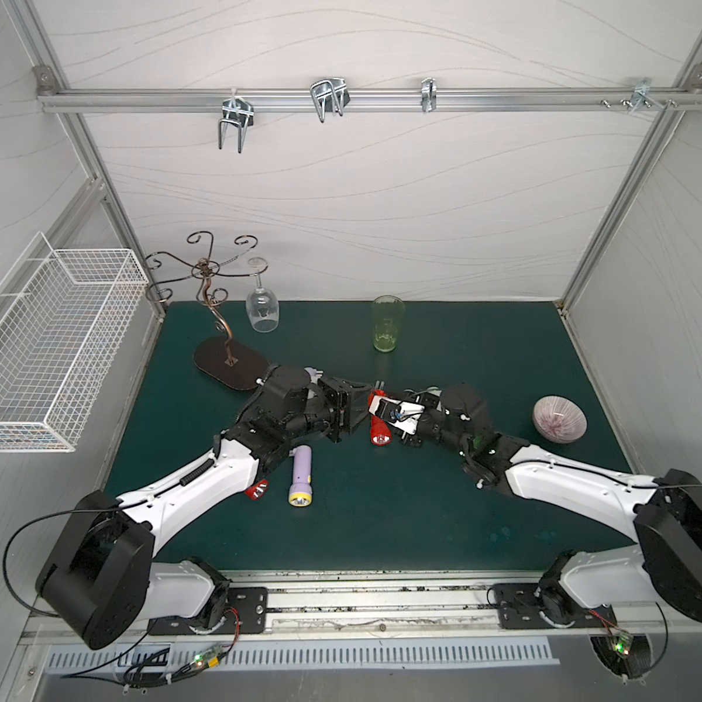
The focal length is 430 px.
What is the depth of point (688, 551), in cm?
43.4
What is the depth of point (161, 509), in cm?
46.3
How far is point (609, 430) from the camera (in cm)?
99.8
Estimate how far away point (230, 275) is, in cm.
85.3
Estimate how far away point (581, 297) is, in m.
1.223
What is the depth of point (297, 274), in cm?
118.1
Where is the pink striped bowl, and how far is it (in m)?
(560, 419), 0.984 m
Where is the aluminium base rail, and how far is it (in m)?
(309, 607), 0.762 m
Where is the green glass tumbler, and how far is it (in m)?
(389, 310), 1.069 m
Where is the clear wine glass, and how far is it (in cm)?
(264, 308), 91.4 cm
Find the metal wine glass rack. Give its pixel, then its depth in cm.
(234, 364), 108.6 cm
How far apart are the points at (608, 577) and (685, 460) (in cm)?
25.2
